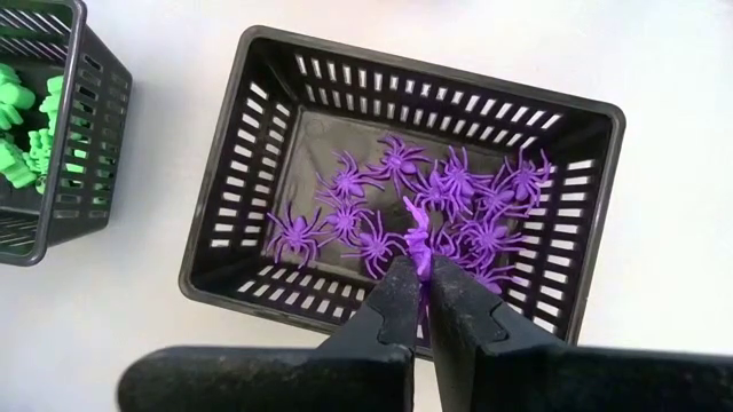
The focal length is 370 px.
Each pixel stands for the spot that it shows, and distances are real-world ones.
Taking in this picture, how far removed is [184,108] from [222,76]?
26 mm

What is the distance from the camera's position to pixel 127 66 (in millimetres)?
198

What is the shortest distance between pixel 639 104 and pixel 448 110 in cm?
11.2

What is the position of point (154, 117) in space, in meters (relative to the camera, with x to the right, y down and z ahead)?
(-0.116, -0.049, 0.197)

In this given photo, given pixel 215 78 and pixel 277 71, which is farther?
pixel 215 78

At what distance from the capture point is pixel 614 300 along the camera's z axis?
189 mm

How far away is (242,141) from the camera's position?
155 mm

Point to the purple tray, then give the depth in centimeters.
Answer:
[239,126], 15.2 centimeters

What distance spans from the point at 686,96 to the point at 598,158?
3.82 inches

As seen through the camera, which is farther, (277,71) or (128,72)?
(128,72)

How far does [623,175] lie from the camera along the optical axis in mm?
192

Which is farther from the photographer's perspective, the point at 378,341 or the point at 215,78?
the point at 215,78

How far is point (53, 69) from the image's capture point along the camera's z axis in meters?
0.194

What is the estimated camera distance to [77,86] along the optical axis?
0.150 m

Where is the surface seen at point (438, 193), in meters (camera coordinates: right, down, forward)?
(0.034, -0.008, 0.183)

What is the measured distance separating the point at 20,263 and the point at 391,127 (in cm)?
16.6

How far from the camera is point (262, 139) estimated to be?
0.556 ft

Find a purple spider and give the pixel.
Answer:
(415, 223)

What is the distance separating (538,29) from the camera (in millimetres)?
196
